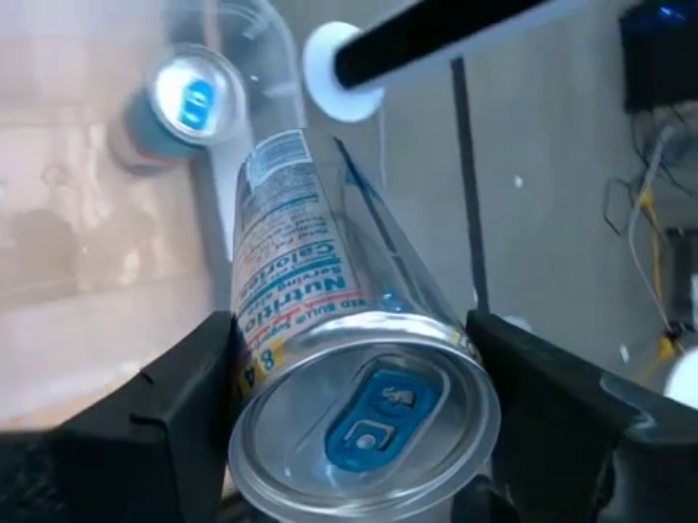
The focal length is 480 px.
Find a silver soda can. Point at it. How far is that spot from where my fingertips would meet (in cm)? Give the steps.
Where the fingertips would meet: pixel (352, 344), depth ≈ 10.9 cm
Silver soda can: pixel (364, 436), depth ≈ 10.1 cm
Ahead = object depth − fingertip depth = 10.1 − 10.9 = -0.8 cm
Right of the fingertips ≈ 0.2 cm
Down from the fingertips ≈ 1.9 cm
Straight-line distance = √(ahead² + right² + down²) = √((-0.8)² + 0.2² + 1.9²) = 2.1 cm
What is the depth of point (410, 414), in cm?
10.0
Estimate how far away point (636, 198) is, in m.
2.230
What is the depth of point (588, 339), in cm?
206.9
